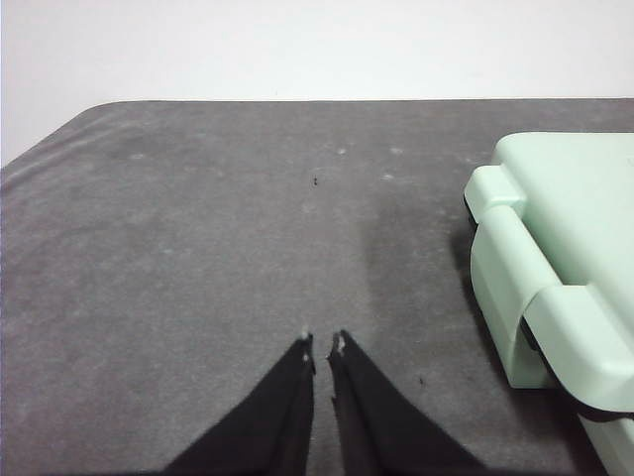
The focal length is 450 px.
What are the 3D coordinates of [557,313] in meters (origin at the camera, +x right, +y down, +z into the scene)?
(0.097, 0.031, 0.189)

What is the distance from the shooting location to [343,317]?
0.961 ft

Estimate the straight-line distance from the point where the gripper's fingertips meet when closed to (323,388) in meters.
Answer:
0.135

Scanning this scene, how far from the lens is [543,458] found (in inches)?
8.35

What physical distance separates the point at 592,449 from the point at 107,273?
32.1 centimetres

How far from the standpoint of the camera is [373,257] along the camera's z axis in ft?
1.141

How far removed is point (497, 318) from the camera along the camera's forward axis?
248mm

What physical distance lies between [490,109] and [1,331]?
2.030 feet

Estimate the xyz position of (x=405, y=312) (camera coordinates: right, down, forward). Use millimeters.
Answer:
(53, 49, 296)

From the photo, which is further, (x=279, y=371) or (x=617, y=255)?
(x=617, y=255)

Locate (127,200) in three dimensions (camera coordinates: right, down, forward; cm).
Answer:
(-18.5, -3.6, 42.4)

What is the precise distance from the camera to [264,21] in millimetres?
621

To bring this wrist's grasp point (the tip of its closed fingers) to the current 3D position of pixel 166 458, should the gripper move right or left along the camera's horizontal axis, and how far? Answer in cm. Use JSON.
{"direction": "left", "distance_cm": 7.6}

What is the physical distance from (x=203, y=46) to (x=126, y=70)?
0.396 feet

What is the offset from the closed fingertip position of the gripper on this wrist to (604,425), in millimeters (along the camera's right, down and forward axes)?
(114, 47, 61)

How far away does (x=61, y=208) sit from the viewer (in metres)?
0.413

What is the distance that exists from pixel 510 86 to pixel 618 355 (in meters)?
0.603

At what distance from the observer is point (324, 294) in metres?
0.312

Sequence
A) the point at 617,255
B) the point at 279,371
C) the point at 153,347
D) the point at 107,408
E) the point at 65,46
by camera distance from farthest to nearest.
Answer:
the point at 65,46
the point at 153,347
the point at 107,408
the point at 617,255
the point at 279,371

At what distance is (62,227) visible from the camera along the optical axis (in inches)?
15.21

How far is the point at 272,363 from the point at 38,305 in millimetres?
170

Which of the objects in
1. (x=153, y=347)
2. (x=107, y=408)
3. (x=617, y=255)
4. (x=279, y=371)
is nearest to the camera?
(x=279, y=371)

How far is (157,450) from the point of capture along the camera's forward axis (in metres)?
0.218

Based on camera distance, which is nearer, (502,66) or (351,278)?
(351,278)

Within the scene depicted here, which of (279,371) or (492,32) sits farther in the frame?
(492,32)

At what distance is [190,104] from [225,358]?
20.03 inches

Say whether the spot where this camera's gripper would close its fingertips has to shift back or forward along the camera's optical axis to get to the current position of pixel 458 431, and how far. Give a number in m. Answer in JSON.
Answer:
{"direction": "forward", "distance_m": 0.101}
